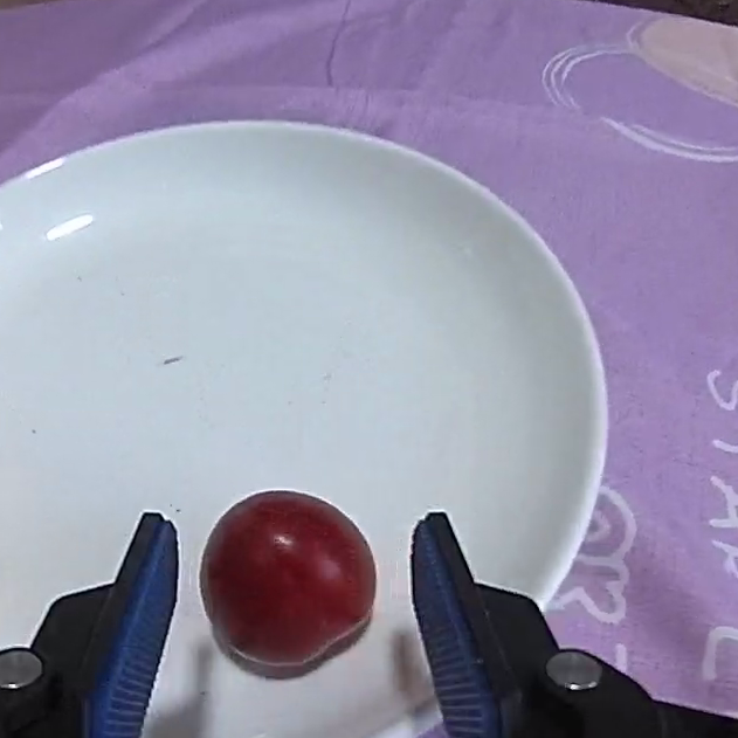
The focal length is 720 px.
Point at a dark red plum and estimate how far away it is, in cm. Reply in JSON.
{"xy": [287, 590], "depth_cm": 14.7}
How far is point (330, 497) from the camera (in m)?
0.202
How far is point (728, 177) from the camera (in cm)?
29.4
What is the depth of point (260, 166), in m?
0.285
